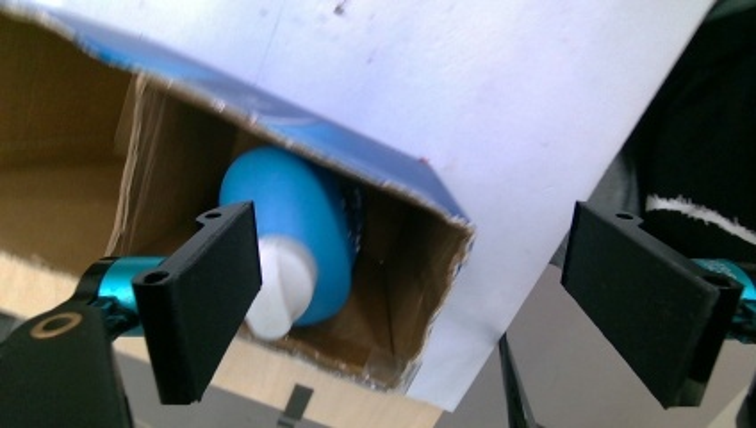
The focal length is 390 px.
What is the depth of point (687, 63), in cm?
41.7
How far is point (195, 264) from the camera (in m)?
0.071
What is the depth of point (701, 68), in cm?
41.1
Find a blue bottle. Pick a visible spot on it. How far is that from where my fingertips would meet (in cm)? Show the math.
Where the fingertips would meet: at (411, 239), depth: about 11.4 cm
Blue bottle: at (291, 229), depth: about 15.7 cm
Ahead = object depth - fingertip depth = 15.7 - 11.4 = 4.3 cm
Right of the fingertips: about -4.5 cm
Down from the fingertips: about -0.1 cm
Total distance = sqrt(ahead^2 + right^2 + down^2) = sqrt(4.3^2 + (-4.5)^2 + (-0.1)^2) = 6.2 cm
